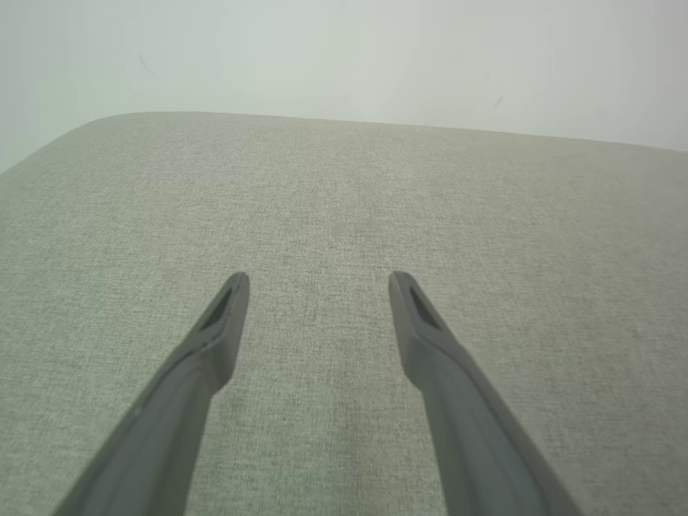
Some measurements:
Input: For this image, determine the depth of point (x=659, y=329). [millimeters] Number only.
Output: 203
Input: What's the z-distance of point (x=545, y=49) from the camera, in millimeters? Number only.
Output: 564
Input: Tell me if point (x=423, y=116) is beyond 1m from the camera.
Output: no
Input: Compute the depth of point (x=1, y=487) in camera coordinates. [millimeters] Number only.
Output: 117
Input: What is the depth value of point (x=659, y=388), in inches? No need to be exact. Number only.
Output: 7
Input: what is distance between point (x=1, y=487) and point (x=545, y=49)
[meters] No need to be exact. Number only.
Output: 0.76
